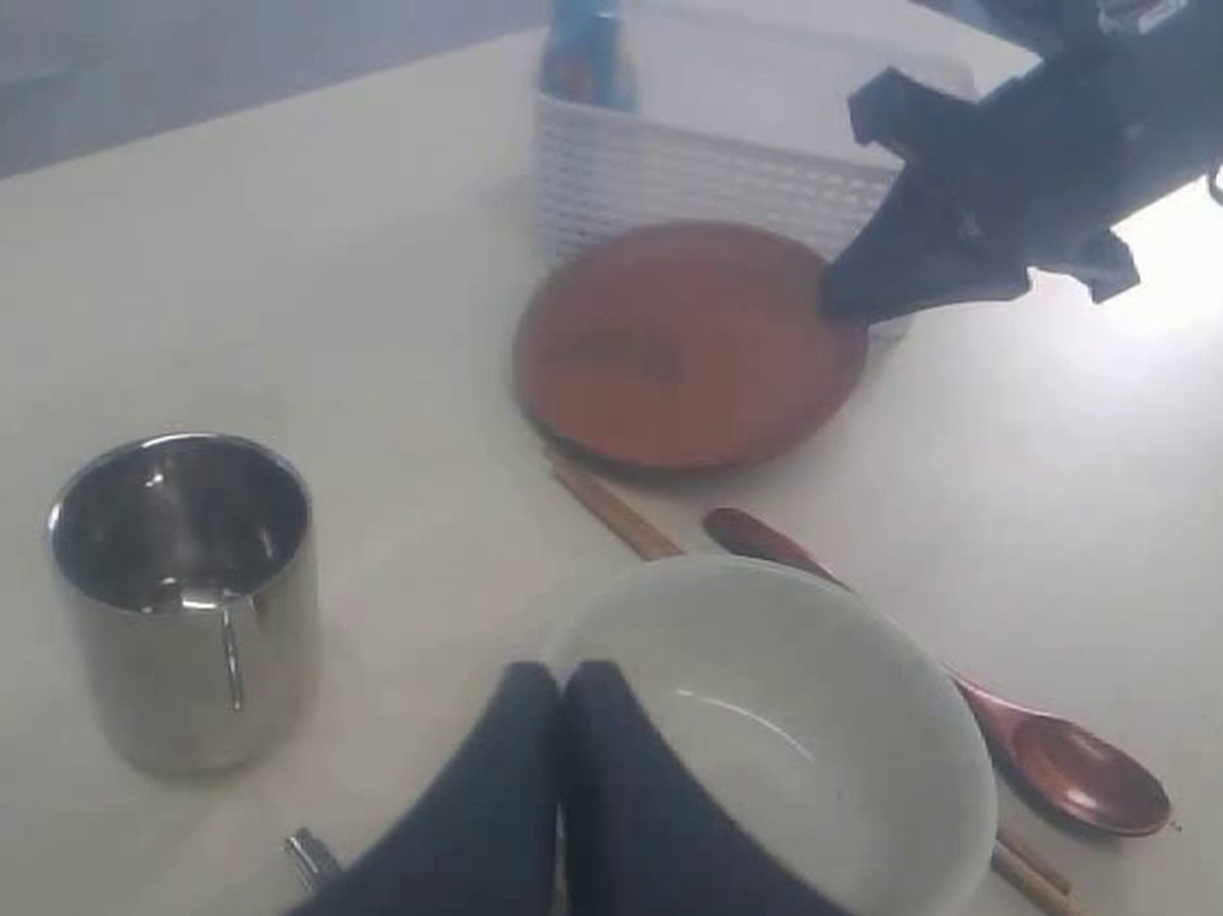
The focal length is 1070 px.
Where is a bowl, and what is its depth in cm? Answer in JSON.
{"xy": [790, 701], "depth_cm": 35.3}
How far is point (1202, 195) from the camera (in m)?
0.718
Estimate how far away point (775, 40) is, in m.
0.700
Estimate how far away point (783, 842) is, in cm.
32.2
